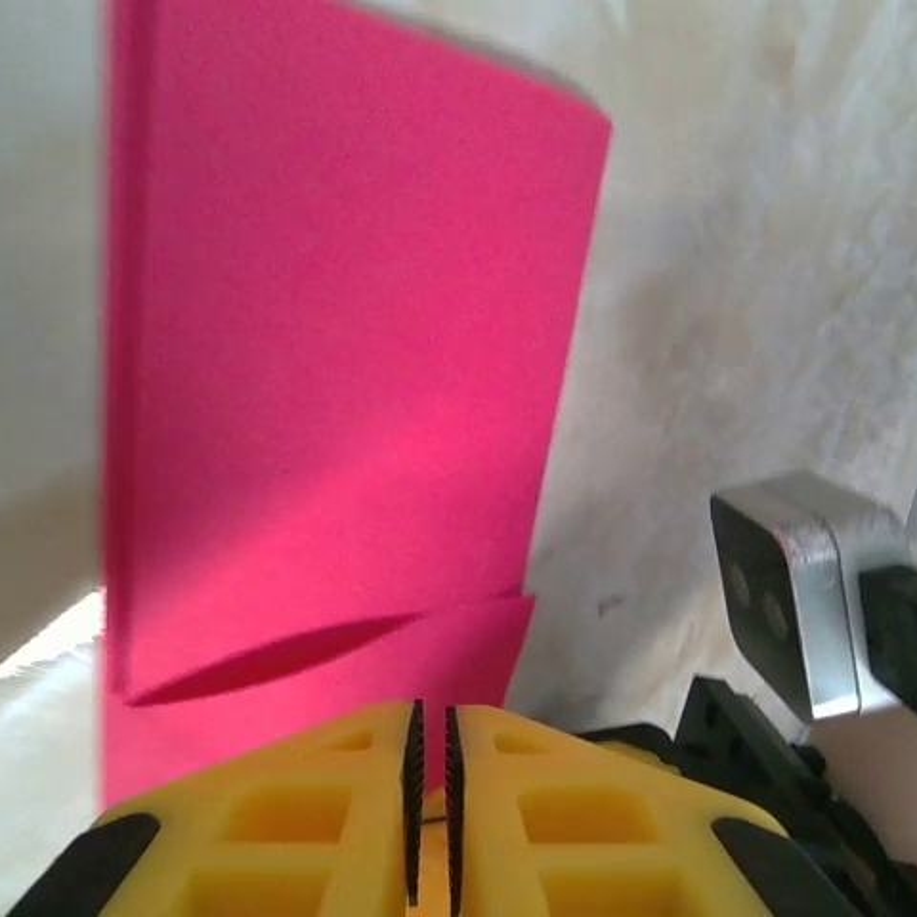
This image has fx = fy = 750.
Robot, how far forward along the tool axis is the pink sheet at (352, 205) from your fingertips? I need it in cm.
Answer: 4.7 cm.
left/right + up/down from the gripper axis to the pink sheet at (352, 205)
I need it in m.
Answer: Left by 0.013 m, up by 0.058 m.
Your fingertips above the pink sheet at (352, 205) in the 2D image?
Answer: No.
